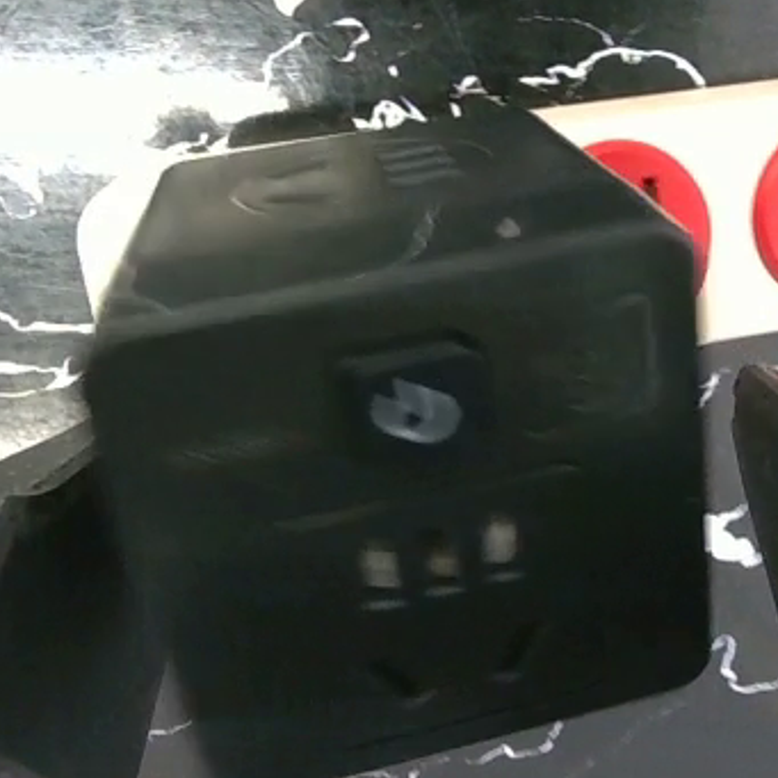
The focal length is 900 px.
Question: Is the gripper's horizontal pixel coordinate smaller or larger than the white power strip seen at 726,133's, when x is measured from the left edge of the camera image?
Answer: smaller

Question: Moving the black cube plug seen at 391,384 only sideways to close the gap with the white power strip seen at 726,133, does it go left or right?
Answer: right

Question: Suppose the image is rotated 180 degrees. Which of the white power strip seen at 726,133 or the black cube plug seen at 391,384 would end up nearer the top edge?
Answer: the black cube plug

